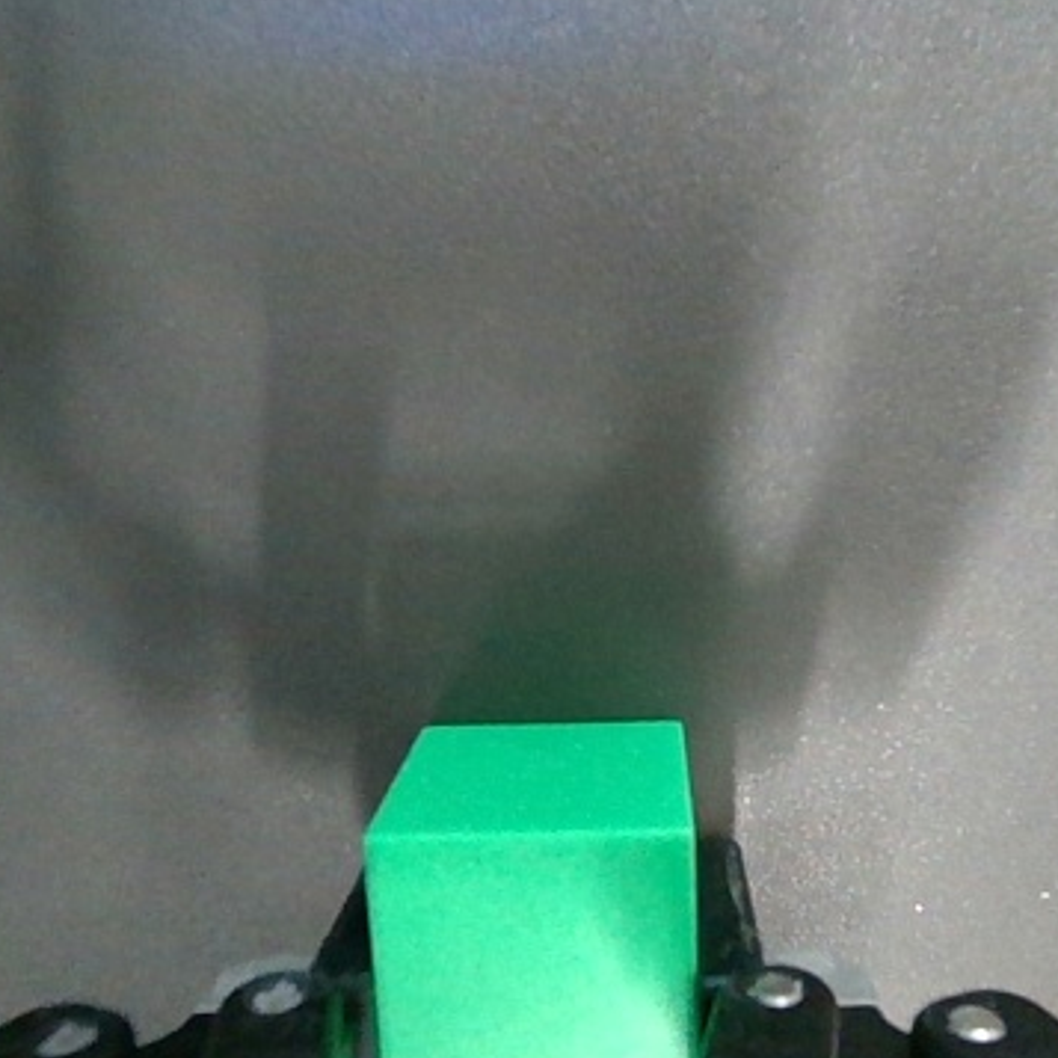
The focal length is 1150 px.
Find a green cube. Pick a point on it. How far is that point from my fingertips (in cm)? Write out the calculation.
Where the fingertips would meet: pixel (559, 956), depth ~ 16.4 cm
Green cube: pixel (531, 929), depth ~ 12.3 cm
Forward = object depth - fingertip depth = 12.3 - 16.4 = -4.1 cm
Right of the fingertips ~ 0.0 cm
Down from the fingertips ~ -1.9 cm
Total distance = sqrt(forward**2 + right**2 + down**2) = sqrt((-4.1)**2 + 0.0**2 + (-1.9)**2) = 4.5 cm
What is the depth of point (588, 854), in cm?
12.2
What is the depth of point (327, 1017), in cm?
11.5
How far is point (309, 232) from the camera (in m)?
0.13
